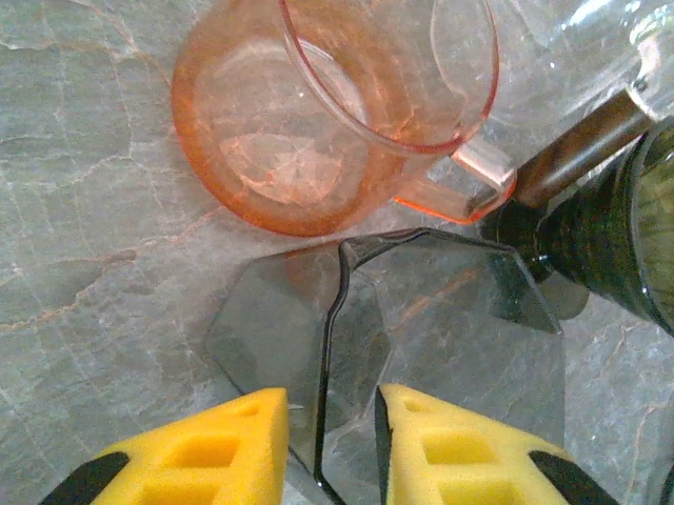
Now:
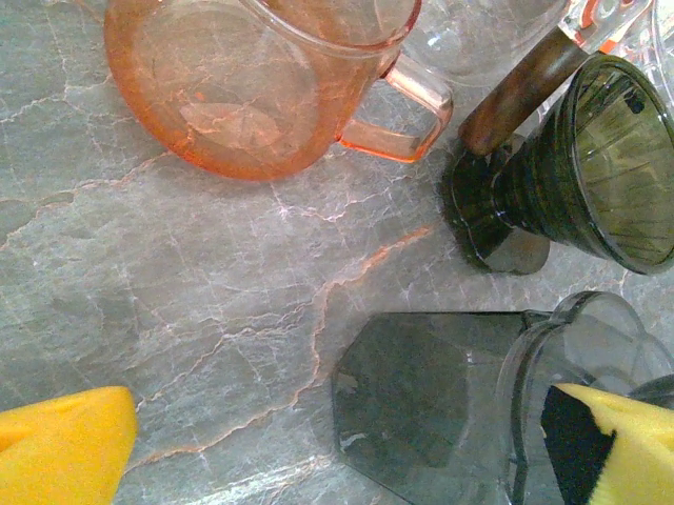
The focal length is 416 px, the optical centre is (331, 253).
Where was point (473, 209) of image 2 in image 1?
[515, 251]
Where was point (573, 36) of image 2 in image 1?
[640, 102]
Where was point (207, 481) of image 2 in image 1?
out of view
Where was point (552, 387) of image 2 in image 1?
on the gripper
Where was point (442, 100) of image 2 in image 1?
[503, 176]
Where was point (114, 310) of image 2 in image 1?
[171, 365]
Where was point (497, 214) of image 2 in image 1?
[539, 257]
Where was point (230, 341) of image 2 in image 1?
hidden
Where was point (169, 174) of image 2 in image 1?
[224, 228]
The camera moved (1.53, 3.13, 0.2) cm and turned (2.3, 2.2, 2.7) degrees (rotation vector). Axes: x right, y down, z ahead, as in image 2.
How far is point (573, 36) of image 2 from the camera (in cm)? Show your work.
In image 1: (640, 102)
Lens distortion: small
Without the rotation = (640, 102) rotated by (-2.3, -2.2, -2.7) degrees = (605, 111)
Shift in y = 111 - 36 = 75 px
Pixels from centre = 111 - 253 = -142 px
Depth = (focal length * move down - pixels from centre * move ahead) / shift = (416 * 3.13 - (-142) * 0.2) / 75 = (1302.08 - (-28.4)) / 75 = 1330.48 / 75 = 17.7 cm
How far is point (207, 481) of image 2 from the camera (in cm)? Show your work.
In image 1: out of view, so can't triangulate
Estimated depth: about 16.1 cm
